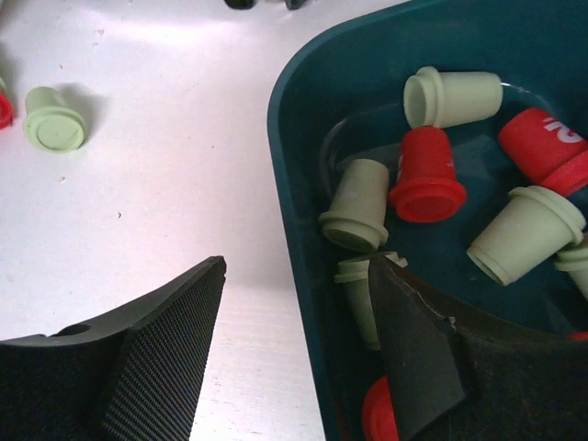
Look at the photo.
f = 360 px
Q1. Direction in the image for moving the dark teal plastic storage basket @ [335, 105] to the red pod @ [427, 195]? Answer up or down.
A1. down

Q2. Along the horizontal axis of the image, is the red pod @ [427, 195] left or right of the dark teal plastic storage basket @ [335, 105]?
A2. right

